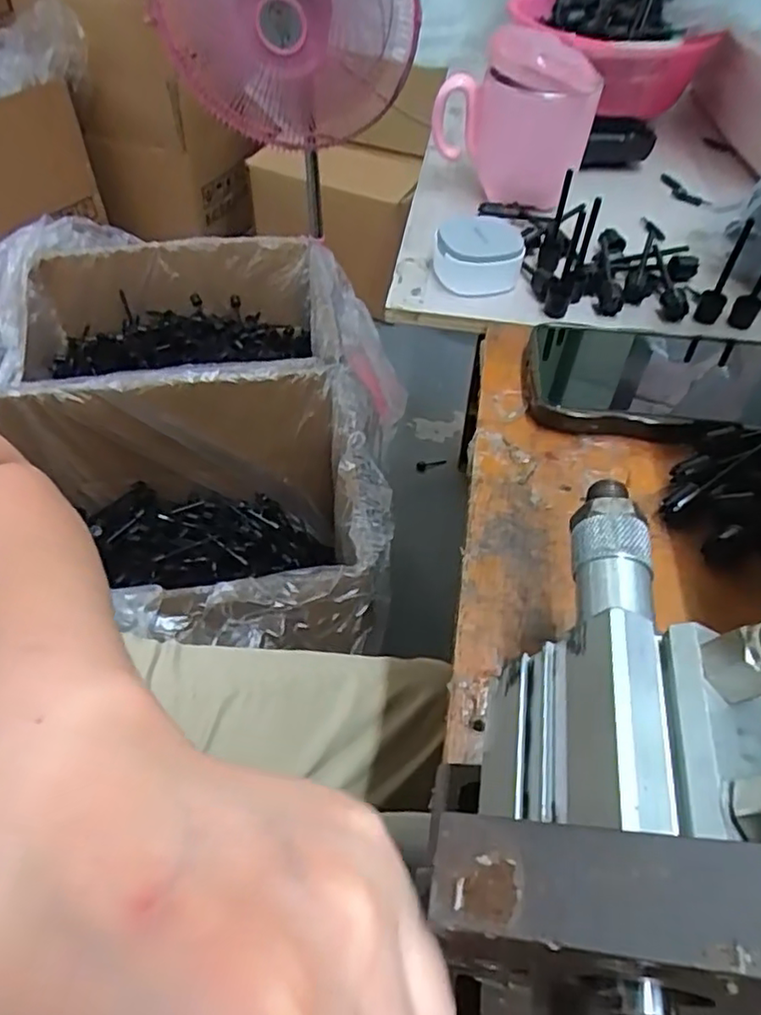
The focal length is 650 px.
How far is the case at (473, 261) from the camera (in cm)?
42.1
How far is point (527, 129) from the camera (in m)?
0.414
